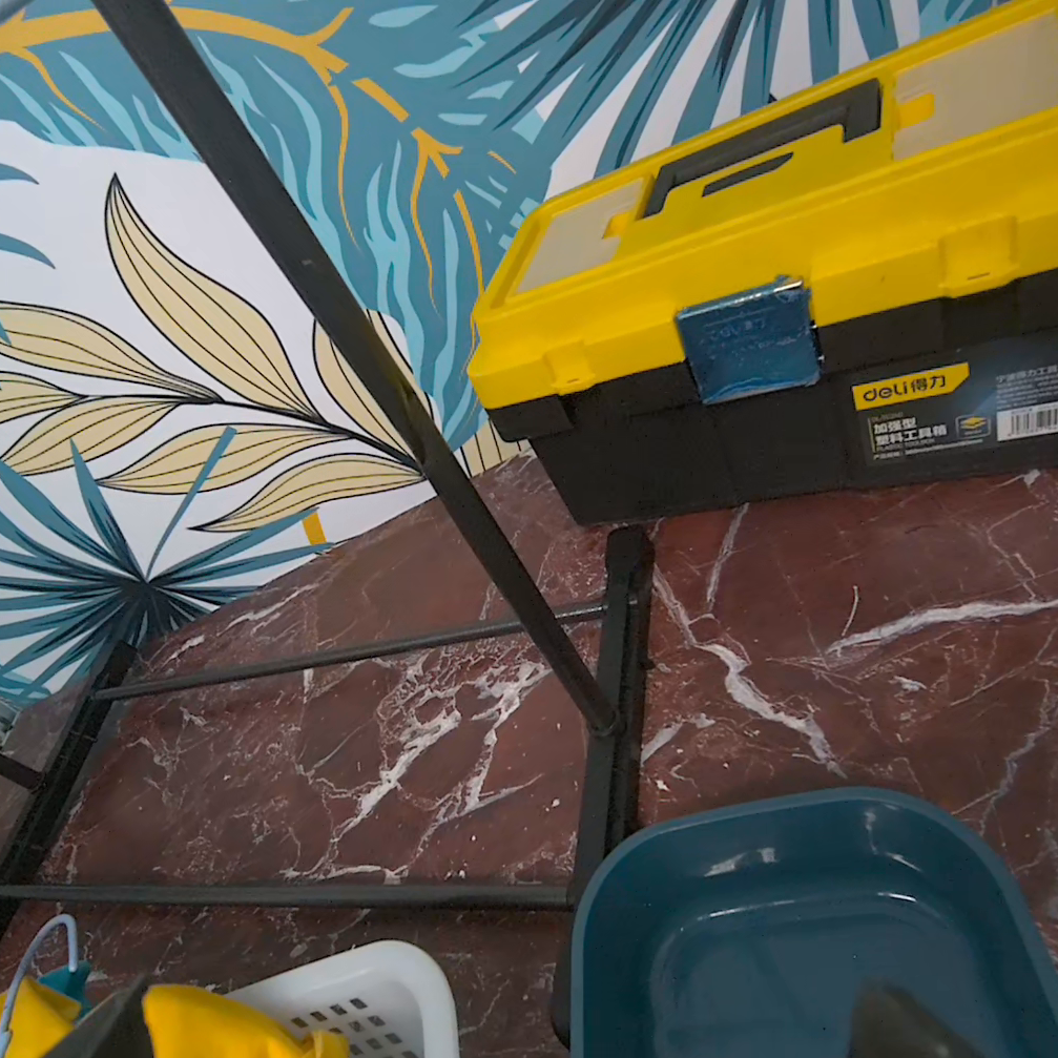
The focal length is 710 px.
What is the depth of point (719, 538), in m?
0.491
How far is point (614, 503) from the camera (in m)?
0.525
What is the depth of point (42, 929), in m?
0.594
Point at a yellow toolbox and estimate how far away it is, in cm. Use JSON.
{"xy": [834, 299], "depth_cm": 35.0}
